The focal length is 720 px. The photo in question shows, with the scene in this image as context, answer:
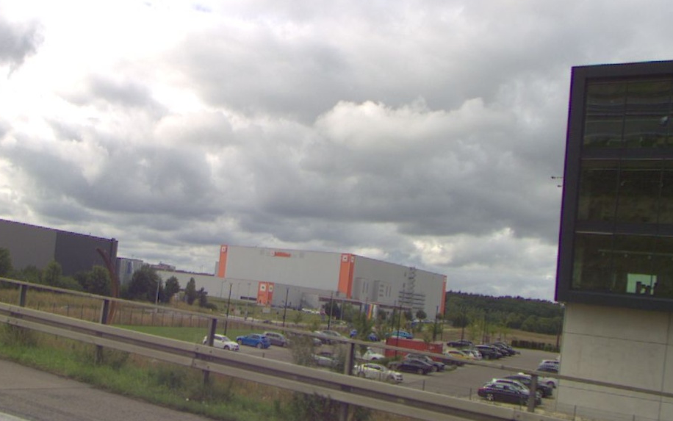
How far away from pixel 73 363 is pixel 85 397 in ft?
7.32

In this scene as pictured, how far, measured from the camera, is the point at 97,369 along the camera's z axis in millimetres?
9690

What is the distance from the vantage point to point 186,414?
27.0 ft

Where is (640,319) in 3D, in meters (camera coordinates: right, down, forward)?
(21.82, 7.92, 58.42)

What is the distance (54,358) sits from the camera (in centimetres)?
1019

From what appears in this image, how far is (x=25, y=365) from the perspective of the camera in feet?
32.5

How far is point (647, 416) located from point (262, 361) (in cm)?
5506

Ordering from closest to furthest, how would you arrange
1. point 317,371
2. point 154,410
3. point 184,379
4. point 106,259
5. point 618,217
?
point 154,410, point 317,371, point 184,379, point 618,217, point 106,259

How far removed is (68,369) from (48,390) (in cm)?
174

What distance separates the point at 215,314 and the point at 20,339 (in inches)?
156

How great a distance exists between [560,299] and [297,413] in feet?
169

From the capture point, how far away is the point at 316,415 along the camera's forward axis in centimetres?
867

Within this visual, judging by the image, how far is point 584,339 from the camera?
59552 mm

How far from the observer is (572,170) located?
56.5m

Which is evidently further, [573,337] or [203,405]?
[573,337]

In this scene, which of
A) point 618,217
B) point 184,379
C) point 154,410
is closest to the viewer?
point 154,410

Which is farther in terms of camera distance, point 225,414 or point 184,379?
point 184,379

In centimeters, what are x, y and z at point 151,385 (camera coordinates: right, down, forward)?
(-251, 228, 950)

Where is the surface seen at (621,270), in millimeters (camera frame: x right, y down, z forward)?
(27623, 5962, 79169)

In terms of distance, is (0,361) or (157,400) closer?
(157,400)

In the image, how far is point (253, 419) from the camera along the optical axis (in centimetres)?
834

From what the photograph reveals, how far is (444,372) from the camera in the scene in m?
78.8

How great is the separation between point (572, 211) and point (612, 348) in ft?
34.9
